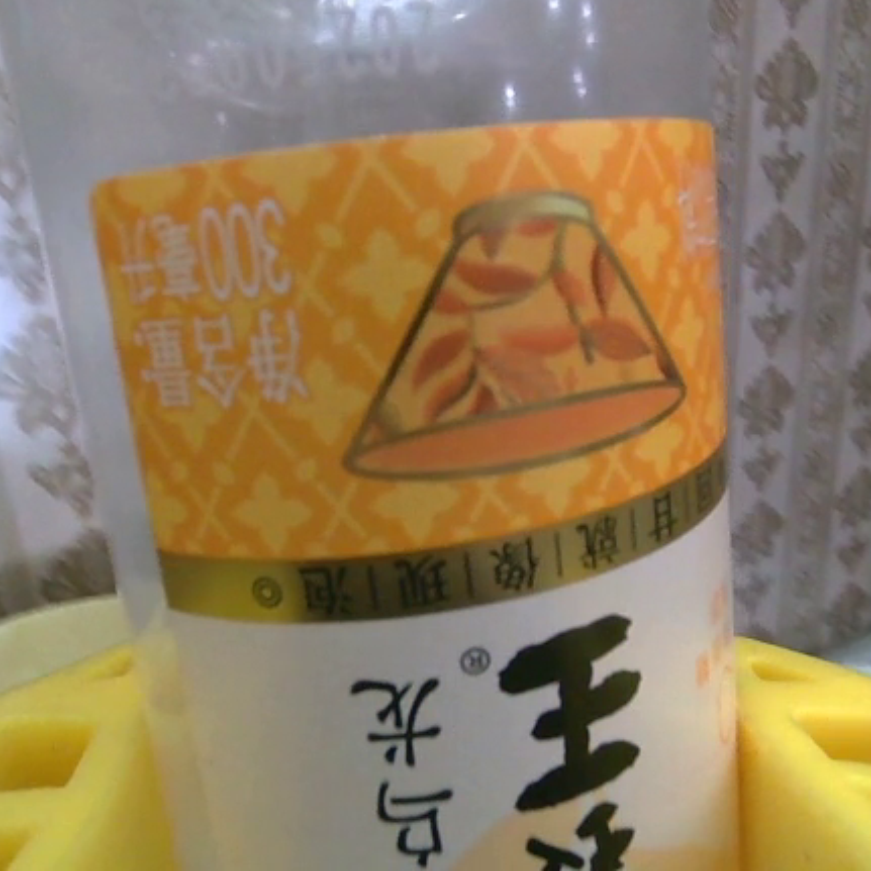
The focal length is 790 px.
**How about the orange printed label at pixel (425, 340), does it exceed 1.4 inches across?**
nope

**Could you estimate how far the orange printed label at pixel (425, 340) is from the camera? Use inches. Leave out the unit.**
1.9

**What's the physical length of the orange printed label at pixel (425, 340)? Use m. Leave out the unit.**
0.044

